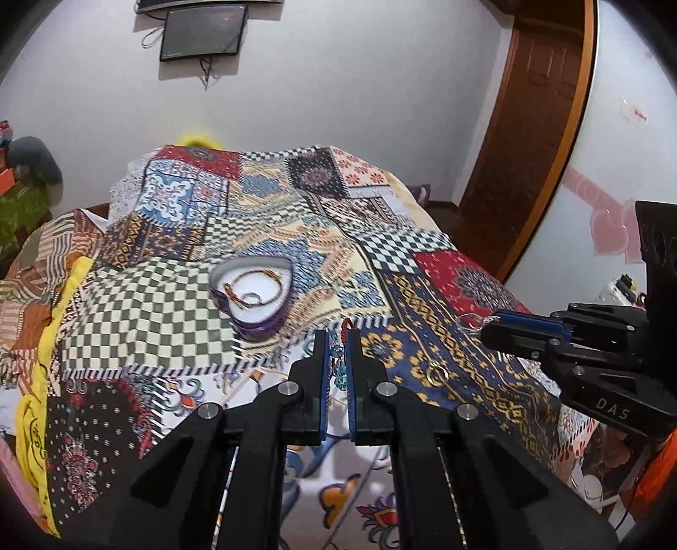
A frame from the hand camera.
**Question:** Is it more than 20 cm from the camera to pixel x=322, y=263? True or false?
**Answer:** true

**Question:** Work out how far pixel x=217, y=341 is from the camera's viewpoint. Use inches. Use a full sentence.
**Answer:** The z-distance from the camera to pixel x=217, y=341 is 9.7 in.

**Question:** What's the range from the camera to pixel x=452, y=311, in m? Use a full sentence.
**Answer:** Pixel x=452, y=311 lies at roughly 0.301 m from the camera.

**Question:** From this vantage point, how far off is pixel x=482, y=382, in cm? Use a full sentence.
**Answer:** Pixel x=482, y=382 appears at a camera distance of 20.0 cm.

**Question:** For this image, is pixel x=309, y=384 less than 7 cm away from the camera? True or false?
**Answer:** false

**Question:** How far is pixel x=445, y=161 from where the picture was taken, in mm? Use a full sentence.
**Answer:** Pixel x=445, y=161 lies at roughly 1839 mm from the camera.

